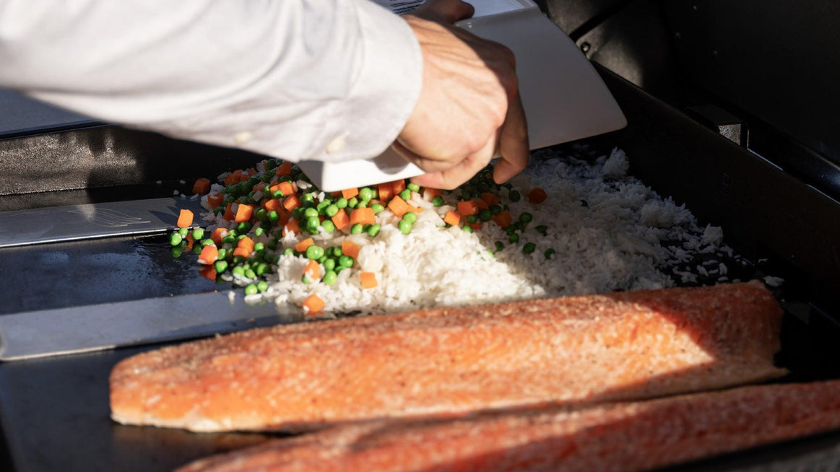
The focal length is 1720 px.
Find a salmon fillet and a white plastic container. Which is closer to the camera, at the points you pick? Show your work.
Salmon fillet: pixel (456, 360), depth ≈ 94.7 cm
White plastic container: pixel (511, 26), depth ≈ 114.3 cm
Comparison: 94.7 < 114.3
Answer: salmon fillet
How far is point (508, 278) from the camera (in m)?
1.062
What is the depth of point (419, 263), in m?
1.065
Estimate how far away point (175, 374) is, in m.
0.936
